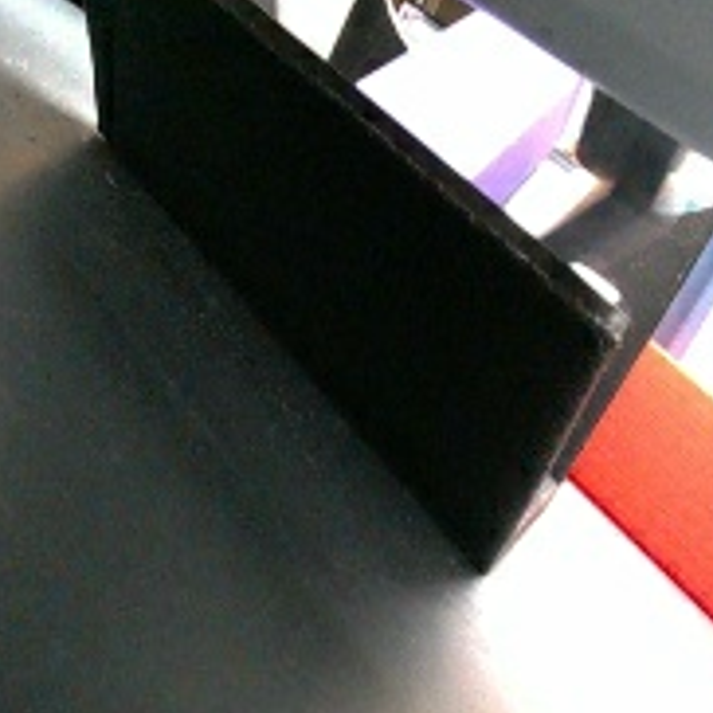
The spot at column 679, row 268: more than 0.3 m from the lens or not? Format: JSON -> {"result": false}
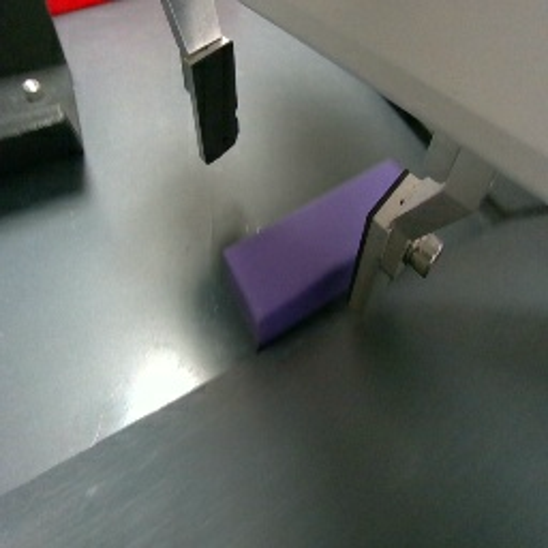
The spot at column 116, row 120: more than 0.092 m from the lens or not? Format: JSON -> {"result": true}
